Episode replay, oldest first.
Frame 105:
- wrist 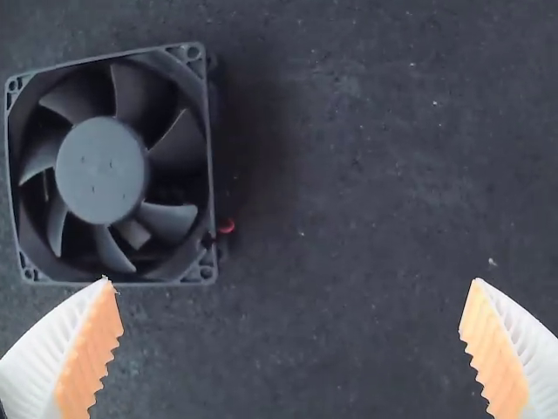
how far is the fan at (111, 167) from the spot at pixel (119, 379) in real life 0.121 m
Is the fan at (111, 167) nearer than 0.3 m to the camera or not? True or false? true
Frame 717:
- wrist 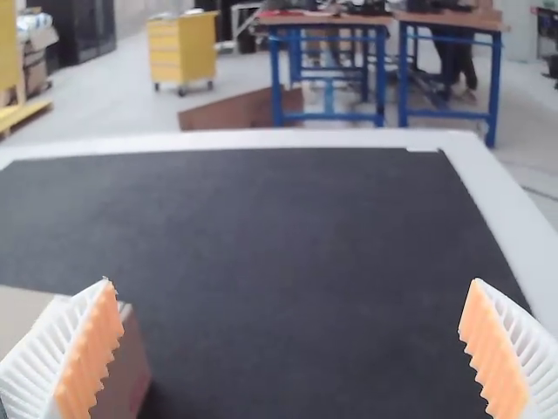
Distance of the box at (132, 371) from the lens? 0.362 m
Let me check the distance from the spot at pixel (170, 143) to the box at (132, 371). 0.741 m
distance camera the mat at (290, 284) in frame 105 0.212 m
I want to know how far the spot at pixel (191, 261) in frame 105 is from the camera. 0.177 m
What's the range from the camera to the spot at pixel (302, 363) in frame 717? 0.427 m
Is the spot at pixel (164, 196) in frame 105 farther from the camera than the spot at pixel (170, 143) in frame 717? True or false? false
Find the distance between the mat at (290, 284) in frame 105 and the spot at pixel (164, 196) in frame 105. 0.071 m
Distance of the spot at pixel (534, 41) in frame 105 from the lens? 0.186 m
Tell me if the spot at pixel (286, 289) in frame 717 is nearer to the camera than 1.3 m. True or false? true
